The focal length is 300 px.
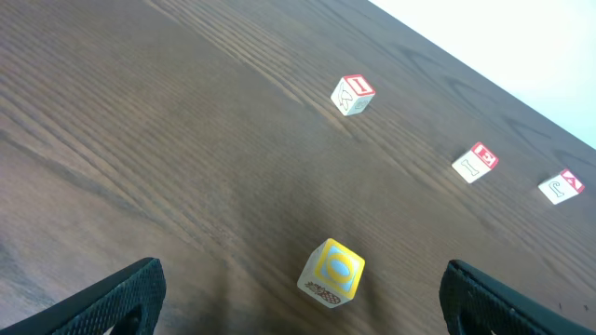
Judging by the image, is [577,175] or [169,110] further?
[577,175]

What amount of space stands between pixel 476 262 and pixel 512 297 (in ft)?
0.814

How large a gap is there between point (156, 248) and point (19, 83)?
6.34 inches

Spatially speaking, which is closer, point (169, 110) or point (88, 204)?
point (88, 204)

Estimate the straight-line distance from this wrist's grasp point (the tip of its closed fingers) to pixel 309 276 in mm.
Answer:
104

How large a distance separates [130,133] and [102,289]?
0.603 ft

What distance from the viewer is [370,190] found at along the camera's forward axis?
282 millimetres

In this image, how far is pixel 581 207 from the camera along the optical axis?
40.8 centimetres

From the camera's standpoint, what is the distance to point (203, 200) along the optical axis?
0.217 metres

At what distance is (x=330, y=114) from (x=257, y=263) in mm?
179

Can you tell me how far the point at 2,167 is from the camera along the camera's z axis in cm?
18.2

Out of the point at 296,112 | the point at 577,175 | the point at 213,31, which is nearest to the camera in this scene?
the point at 296,112

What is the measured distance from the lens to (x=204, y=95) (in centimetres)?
27.3

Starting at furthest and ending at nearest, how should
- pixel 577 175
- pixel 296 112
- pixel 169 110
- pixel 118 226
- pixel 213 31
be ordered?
pixel 577 175 → pixel 213 31 → pixel 296 112 → pixel 169 110 → pixel 118 226

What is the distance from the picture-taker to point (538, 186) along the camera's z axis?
1.300 ft

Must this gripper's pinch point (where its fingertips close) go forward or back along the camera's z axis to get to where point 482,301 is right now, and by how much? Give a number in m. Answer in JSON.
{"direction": "back", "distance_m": 0.021}

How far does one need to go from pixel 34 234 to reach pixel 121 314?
0.468 ft

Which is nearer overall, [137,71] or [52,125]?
[52,125]

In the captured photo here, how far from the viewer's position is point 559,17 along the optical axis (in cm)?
47.3

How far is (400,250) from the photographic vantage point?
0.256 meters

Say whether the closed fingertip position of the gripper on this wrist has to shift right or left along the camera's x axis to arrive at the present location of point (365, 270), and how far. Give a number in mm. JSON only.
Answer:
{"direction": "right", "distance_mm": 51}

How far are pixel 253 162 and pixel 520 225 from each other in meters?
0.304

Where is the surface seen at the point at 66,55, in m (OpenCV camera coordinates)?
(-0.190, -0.092, 0.243)

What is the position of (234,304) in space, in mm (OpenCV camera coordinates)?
(-41, 85, 187)

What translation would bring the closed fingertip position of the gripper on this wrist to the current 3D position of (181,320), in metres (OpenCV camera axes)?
(-0.067, 0.054, 0.077)

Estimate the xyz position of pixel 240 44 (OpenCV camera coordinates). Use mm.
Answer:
(-66, -138, 335)

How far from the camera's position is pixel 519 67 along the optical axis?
52.9 cm
